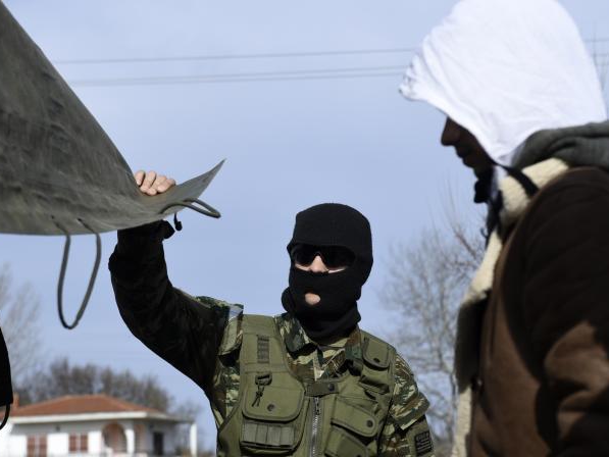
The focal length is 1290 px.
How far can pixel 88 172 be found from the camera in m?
3.97

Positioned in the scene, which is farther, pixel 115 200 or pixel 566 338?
pixel 115 200

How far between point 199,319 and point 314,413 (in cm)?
64

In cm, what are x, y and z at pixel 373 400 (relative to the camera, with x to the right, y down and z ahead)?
(29, 71, 534)

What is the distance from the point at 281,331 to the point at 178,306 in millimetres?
469

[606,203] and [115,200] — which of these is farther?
[115,200]

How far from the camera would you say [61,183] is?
3686 mm

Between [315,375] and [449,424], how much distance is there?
119ft

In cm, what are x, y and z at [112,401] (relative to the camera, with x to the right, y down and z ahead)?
(-1163, 1049, 7833)

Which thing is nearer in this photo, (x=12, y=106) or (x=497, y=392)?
(x=497, y=392)

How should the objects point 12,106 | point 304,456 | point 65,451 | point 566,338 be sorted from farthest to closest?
point 65,451 → point 304,456 → point 12,106 → point 566,338

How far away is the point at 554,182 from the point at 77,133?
1770 millimetres

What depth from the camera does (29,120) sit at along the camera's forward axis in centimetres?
372

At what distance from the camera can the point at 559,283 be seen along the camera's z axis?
272 centimetres

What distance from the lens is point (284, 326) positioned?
5505 mm

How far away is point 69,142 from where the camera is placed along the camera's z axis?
3.94 m

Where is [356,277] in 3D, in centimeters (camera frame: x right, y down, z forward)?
(23, 22, 569)

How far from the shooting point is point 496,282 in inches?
118

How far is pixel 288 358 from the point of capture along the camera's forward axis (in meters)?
5.40

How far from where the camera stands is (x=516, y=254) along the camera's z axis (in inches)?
115

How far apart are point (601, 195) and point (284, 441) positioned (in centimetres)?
261

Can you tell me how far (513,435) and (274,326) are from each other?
2.66 metres

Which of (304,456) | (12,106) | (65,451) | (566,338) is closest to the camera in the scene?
(566,338)
